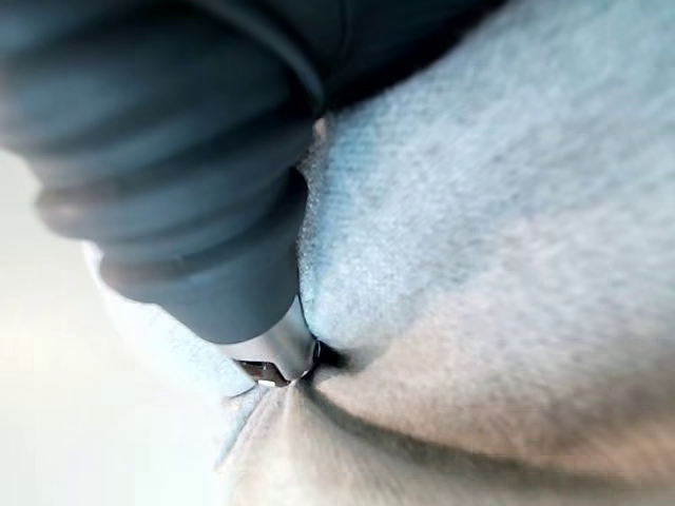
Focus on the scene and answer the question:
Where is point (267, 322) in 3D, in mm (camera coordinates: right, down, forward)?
(-14, 12, 71)

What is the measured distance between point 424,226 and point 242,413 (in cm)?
9.6

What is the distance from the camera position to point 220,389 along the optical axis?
11.6 cm

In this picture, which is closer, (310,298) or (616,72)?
(616,72)

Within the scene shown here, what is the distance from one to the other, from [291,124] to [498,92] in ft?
0.112

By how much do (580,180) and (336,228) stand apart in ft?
0.146

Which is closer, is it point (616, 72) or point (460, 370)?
point (616, 72)

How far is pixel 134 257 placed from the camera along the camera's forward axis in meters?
0.056

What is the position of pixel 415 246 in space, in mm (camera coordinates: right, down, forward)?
(18, -4, 67)

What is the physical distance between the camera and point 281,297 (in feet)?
0.232

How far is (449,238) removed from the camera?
0.204 feet

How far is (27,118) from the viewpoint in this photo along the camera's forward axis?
40 mm

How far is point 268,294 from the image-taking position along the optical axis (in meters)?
0.069

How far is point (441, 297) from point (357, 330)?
0.068 feet

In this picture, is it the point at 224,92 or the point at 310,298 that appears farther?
the point at 310,298

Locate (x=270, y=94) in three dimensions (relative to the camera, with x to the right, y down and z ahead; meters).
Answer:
(-0.009, -0.027, 0.049)

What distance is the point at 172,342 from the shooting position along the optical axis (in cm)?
10.0

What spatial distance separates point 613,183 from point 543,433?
0.041 metres

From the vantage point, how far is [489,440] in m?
0.060

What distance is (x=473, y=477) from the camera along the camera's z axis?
58 millimetres
